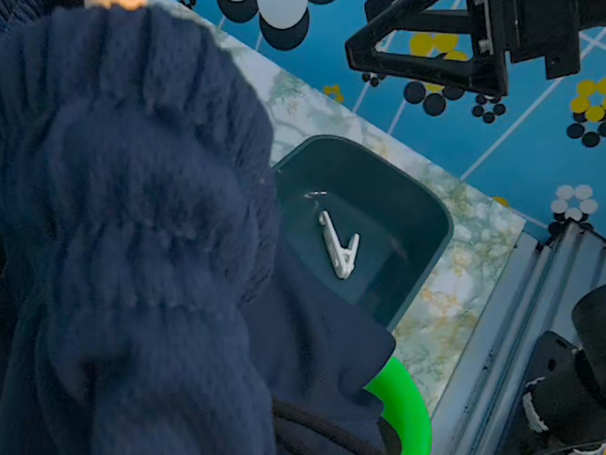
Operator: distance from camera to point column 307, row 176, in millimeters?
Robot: The camera is 678 mm from point column 307, row 176.
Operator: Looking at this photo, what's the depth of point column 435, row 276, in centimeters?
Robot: Close to 67.9 cm.
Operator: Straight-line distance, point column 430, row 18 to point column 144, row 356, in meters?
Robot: About 0.320 m.
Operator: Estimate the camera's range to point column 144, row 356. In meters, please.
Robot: I'd say 0.072 m.
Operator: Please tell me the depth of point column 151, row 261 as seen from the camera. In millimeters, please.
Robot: Close to 77 mm.
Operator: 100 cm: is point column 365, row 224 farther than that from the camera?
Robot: no
